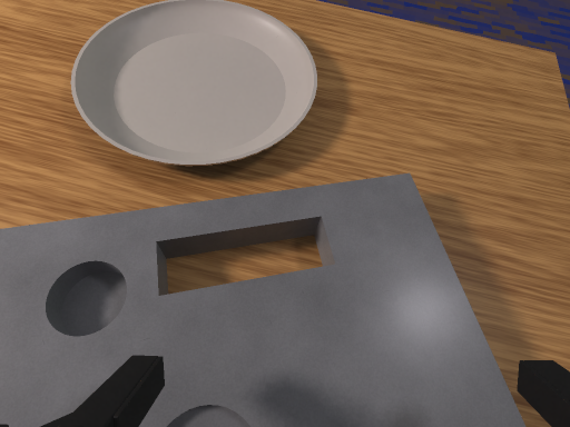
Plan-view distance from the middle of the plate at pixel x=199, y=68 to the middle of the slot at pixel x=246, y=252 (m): 0.134m
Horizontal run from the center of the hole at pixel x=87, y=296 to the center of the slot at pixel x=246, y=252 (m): 0.069m
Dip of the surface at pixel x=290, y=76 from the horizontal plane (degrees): 30°
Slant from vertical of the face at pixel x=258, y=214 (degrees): 90°
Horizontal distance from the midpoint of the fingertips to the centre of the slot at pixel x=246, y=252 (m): 0.061m
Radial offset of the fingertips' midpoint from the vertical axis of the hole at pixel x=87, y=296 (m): 0.101m
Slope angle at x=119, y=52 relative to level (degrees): 32°
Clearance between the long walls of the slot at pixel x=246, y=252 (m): 0.026m
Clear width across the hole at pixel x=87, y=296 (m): 0.032m
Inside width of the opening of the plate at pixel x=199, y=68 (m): 0.150m
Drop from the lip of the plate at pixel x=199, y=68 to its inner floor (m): 0.015m
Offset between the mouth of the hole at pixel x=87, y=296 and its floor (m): 0.014m
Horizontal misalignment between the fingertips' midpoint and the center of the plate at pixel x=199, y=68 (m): 0.194m
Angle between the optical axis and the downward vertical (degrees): 29°
